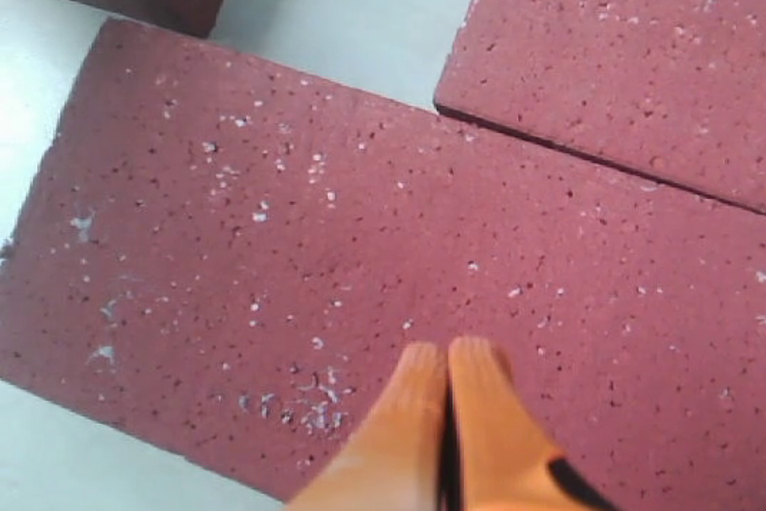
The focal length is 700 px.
<question>Euclidean distance, fingertips → the brick seen at (245,228)?</question>
<answer>The brick seen at (245,228) sits 4.5 in from the gripper's fingertips.</answer>
